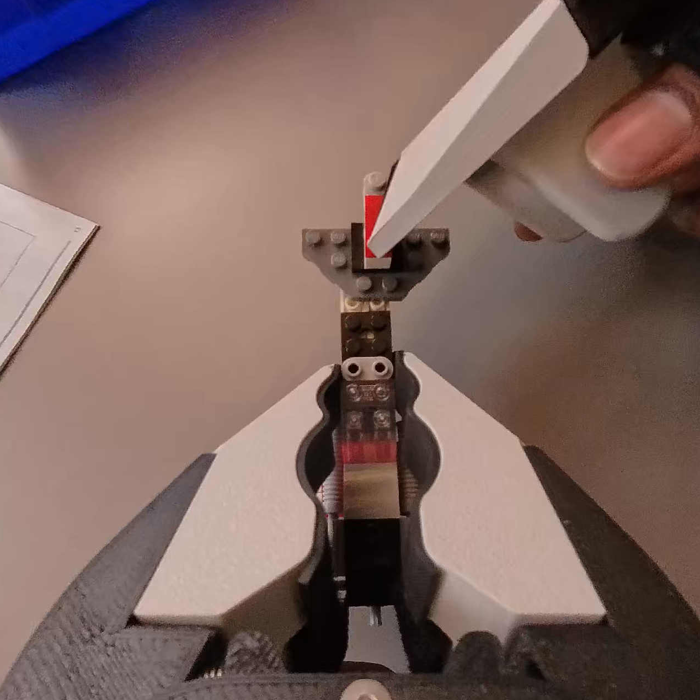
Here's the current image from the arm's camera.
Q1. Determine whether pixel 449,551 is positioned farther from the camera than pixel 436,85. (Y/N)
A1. N

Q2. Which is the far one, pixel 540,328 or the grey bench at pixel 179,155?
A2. the grey bench at pixel 179,155

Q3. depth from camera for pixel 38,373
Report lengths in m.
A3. around 0.201 m

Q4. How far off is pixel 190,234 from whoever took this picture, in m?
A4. around 0.218 m

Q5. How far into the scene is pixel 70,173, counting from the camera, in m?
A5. around 0.240 m

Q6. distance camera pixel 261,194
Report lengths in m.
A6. around 0.221 m

